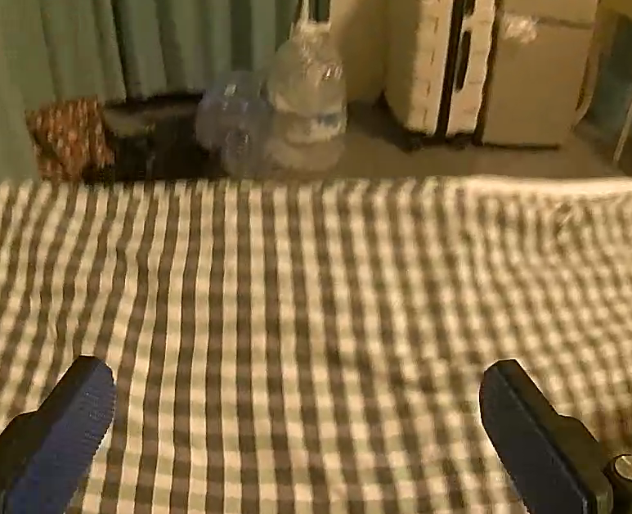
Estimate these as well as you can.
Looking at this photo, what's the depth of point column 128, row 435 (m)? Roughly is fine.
0.26 metres.
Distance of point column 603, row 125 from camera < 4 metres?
Yes.
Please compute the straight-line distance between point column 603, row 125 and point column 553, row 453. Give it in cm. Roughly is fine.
220 centimetres.
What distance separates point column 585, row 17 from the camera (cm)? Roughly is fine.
142 centimetres.
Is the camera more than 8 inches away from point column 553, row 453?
No.
